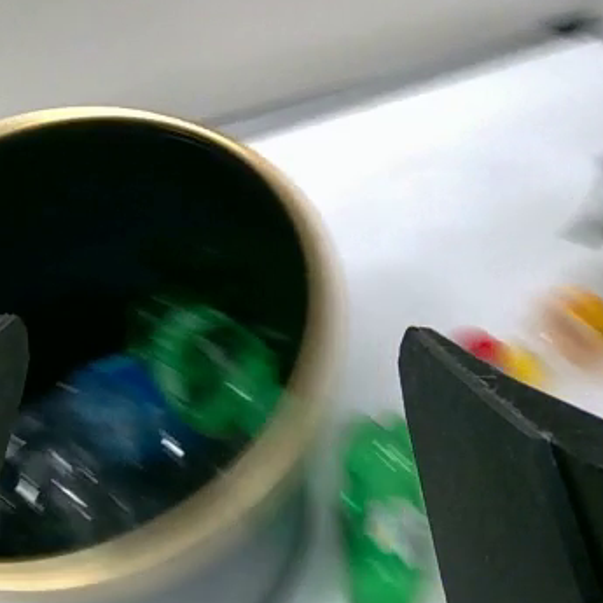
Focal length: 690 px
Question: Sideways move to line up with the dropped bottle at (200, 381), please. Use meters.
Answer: Left by 0.016 m.

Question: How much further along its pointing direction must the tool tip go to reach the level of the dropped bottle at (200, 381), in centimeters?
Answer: 11.0 cm.

